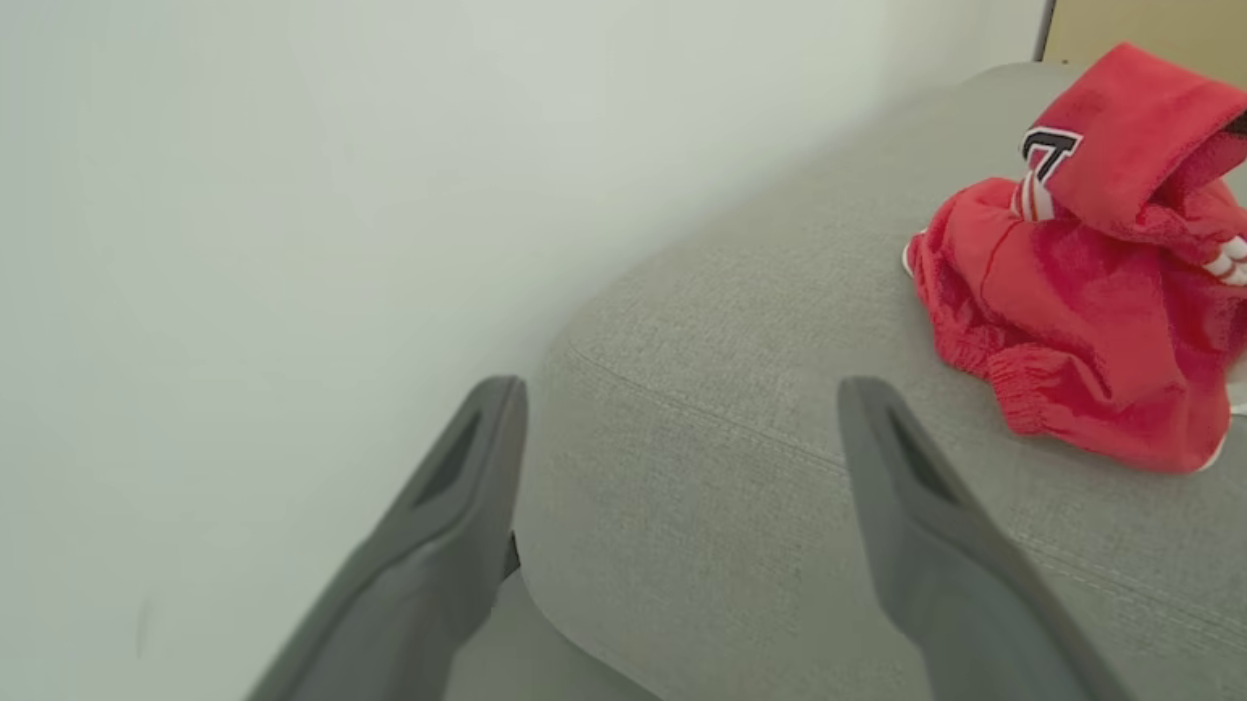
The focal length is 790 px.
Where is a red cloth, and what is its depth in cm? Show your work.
Position in the image: (1089, 315)
Opposite edges: (1022, 431), (1198, 76)
Size in the image = sqrt((1198 - 1022)**2 + (431 - 76)**2) = 396 px
Real size ~ 16.3 cm
Distance = focal length * real size / size in the image = 790 * 16.3 / 396 = 32.5 cm
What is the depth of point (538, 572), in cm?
51.4
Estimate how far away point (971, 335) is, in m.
0.396
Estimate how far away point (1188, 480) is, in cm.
34.0
